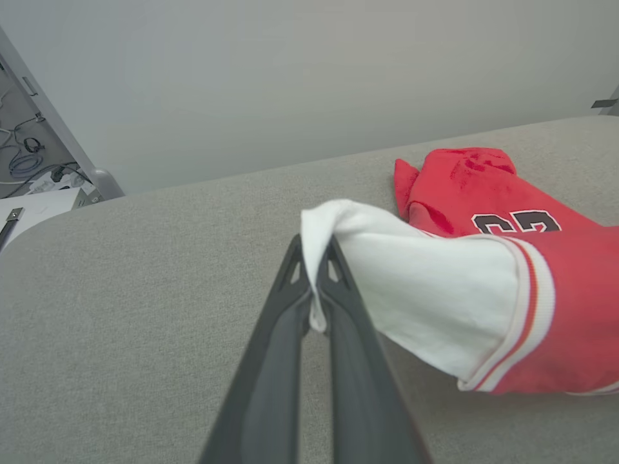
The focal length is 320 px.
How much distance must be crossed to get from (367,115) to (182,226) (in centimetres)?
44.6

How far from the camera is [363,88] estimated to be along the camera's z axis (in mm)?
597

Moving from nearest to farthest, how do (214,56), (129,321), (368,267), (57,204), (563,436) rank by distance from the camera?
1. (368,267)
2. (563,436)
3. (129,321)
4. (214,56)
5. (57,204)

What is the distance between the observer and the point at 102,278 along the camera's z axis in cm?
35.1

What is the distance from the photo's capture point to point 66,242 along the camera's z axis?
39.6 centimetres

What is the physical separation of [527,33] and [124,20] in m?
0.69

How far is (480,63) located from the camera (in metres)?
0.59

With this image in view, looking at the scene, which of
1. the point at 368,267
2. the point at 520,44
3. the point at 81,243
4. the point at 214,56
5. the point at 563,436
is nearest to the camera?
the point at 368,267

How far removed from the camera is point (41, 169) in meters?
1.04

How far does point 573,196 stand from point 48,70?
0.82 metres

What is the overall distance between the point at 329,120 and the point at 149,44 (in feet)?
1.14

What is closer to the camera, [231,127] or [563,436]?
[563,436]

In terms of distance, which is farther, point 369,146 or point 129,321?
point 369,146

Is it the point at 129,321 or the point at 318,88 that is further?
the point at 318,88

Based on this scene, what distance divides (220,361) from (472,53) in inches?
25.85

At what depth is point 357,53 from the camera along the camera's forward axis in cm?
54.1

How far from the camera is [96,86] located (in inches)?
20.58

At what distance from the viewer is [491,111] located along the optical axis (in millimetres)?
681

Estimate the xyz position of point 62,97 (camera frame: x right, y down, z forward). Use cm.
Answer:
(-44.0, -24.0, 52.7)

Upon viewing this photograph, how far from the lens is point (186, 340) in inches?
11.83

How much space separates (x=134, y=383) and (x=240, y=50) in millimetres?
501

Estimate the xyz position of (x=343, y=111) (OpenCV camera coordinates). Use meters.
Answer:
(0.069, -0.247, 0.630)

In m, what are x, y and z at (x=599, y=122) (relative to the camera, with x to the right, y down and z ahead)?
(0.525, -0.198, 0.549)
